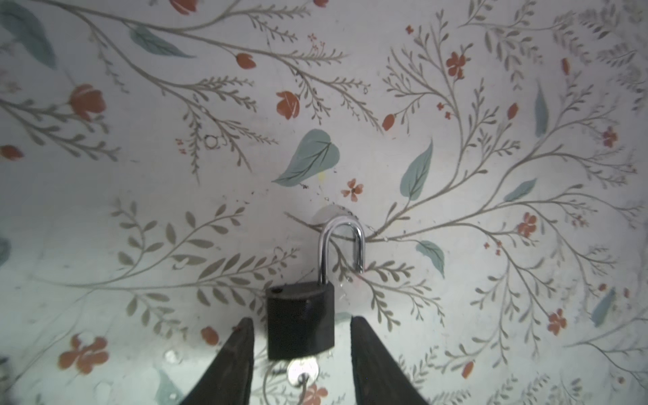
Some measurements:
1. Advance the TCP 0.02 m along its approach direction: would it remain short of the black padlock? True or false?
False
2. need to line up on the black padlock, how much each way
Left: 0.002 m / up: 0.003 m
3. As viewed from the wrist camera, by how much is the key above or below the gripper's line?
Down: 0.037 m
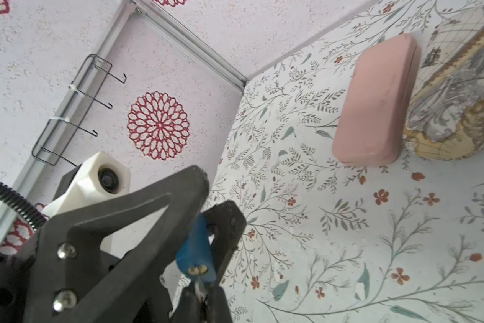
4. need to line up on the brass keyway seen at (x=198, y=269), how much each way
Left: 0.001 m / up: 0.009 m
